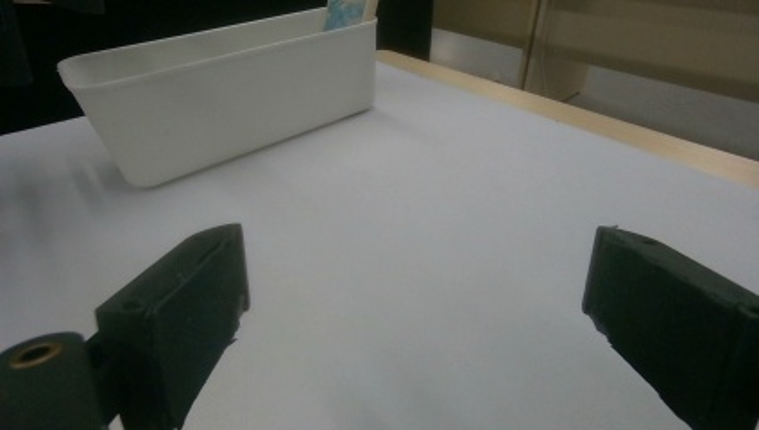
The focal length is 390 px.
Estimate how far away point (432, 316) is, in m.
0.224
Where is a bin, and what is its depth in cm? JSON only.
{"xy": [222, 88], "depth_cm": 32.4}
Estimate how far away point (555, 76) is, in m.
1.821
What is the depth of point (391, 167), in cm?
34.8
